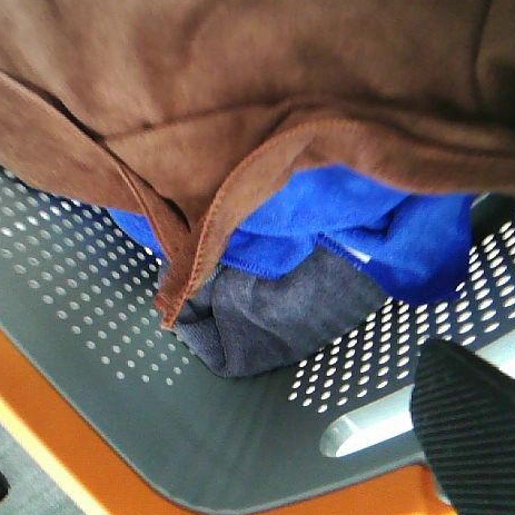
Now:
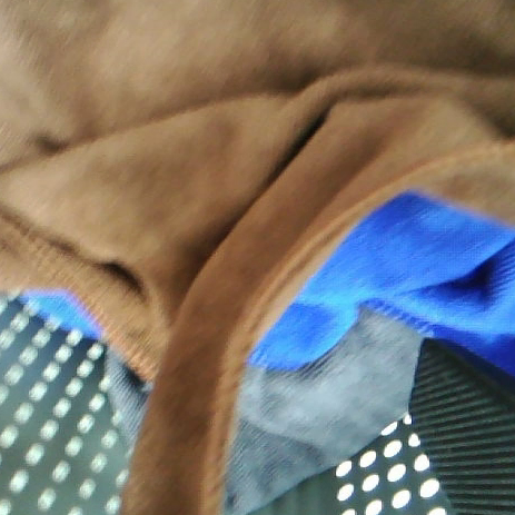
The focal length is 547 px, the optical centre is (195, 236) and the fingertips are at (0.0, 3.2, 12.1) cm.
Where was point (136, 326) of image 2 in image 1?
[178, 245]
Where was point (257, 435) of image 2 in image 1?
[247, 326]
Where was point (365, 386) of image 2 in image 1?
[318, 299]
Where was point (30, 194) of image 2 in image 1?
[132, 150]
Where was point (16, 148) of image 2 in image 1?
[129, 124]
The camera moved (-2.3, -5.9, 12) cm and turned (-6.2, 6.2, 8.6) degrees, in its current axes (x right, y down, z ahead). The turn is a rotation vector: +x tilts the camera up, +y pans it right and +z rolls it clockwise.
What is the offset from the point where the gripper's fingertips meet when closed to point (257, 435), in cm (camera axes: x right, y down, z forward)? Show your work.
Match in image 1: (247, 326)
Lens distortion: small
With the camera's turn undone = (247, 326) rotated by (6.2, -6.2, -8.6) degrees = (196, 262)
Disparity in y = 262 - 435 = -173 px
Pixels from centre = 262 - 236 = 26 px
Depth = (focal length * move down - pixels from centre * move ahead) / disparity = (547 * (-5.9) - 26 * 12) / (-173) = (-3227.3 - 312) / (-173) = -3539.3 / (-173) = 20.5 cm
Right of the camera = (x - centre x) * depth / focal length = (257 - 195) * 20.5 / 547 = 2.3 cm
Down from the camera = (y - centre y) * depth / focal length = (435 - 236) * 20.5 / 547 = 7.5 cm
From the fingertips = (right, down, depth) - fingertips = (2.3, 7.5, 20.5) - (0.0, 3.2, 12.1) = (2.3, 4.3, 8.4) cm
Between the fingers? no
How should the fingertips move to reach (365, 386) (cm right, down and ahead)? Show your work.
Match in image 1: (318, 299)
Lens distortion: small
With the camera's turn undone = (318, 299) rotated by (6.2, -6.2, -8.6) degrees = (260, 225)
Disparity in y = 225 - 386 = -161 px
Pixels from centre = 225 - 236 = -11 px
Depth = (focal length * move down - pixels from centre * move ahead) / disparity = (547 * (-5.9) - (-11) * 12) / (-161) = (-3227.3 - (-132)) / (-161) = -3095.3 / (-161) = 19.2 cm
Right of the camera = (x - centre x) * depth / focal length = (365 - 195) * 19.2 / 547 = 6.0 cm
Down from the camera = (y - centre y) * depth / focal length = (386 - 236) * 19.2 / 547 = 5.3 cm
From the fingertips = (right, down, depth) - fingertips = (6.0, 5.3, 19.2) - (0.0, 3.2, 12.1) = (6.0, 2.1, 7.1) cm
Between the fingers? no
